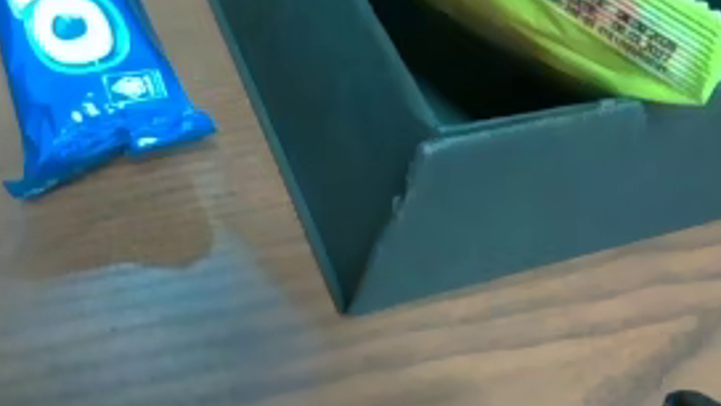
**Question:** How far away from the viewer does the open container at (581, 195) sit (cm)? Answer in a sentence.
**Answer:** The open container at (581, 195) is at a depth of 23.4 centimetres.

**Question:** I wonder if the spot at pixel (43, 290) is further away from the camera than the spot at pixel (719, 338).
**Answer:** No.

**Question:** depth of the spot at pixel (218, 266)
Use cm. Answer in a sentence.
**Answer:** The camera is separated from the spot at pixel (218, 266) by 24.4 centimetres.

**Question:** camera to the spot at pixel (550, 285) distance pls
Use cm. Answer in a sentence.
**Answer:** The spot at pixel (550, 285) has a depth from the camera of 26.7 centimetres.

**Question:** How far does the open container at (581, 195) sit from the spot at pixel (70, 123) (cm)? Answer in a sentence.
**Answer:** The distance from the spot at pixel (70, 123) to the open container at (581, 195) is 13.7 centimetres.

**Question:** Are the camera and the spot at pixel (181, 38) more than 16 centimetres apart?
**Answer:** Yes.

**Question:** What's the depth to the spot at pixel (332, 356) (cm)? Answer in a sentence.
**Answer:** From the viewpoint of this photo, the spot at pixel (332, 356) is 23.7 centimetres away.

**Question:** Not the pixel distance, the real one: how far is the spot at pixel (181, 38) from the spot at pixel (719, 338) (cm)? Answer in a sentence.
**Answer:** The Euclidean distance from the spot at pixel (181, 38) to the spot at pixel (719, 338) measures 19.2 centimetres.

